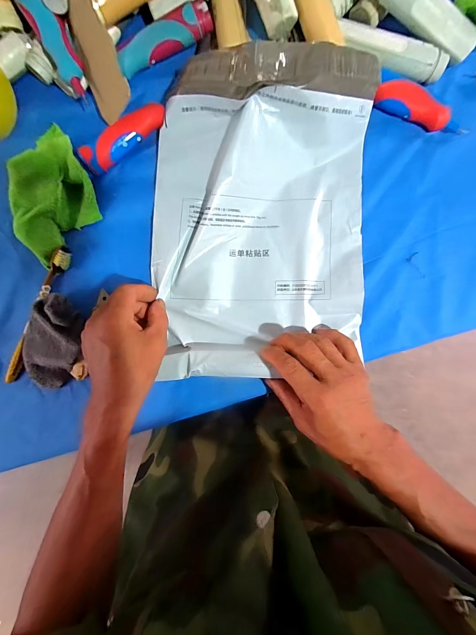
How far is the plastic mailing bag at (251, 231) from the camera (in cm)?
31.3
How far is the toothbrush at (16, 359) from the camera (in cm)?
34.2
